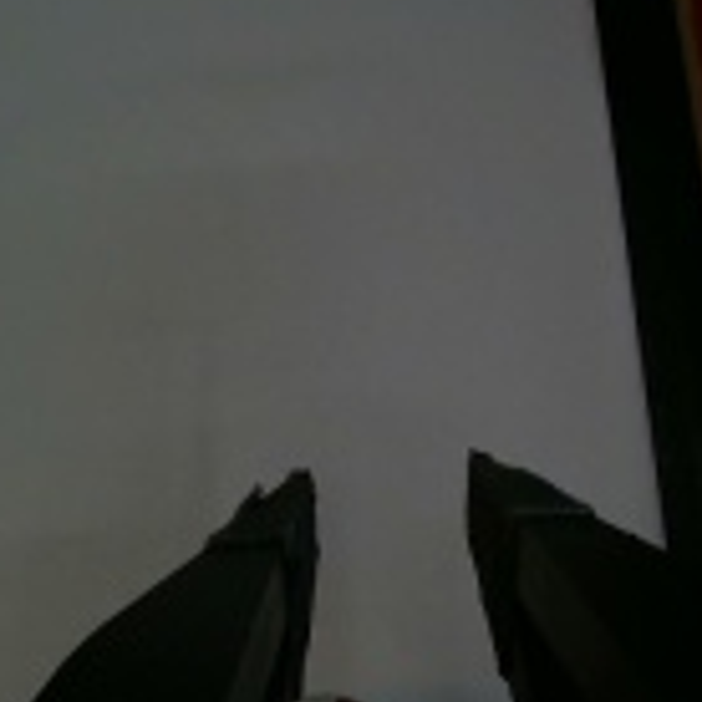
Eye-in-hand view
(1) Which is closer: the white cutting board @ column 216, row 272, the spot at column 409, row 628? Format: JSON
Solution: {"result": "spot at column 409, row 628"}
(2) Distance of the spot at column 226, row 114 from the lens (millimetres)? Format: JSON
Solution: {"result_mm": 280}
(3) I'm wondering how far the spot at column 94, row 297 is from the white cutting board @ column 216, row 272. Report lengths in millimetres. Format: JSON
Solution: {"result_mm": 41}
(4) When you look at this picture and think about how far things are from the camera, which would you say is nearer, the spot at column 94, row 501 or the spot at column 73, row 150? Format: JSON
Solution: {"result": "spot at column 94, row 501"}
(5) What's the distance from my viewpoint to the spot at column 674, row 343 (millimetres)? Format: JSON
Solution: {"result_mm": 250}
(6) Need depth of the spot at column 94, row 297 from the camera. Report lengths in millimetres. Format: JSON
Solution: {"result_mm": 263}
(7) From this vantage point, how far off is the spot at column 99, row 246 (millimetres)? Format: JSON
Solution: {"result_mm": 268}
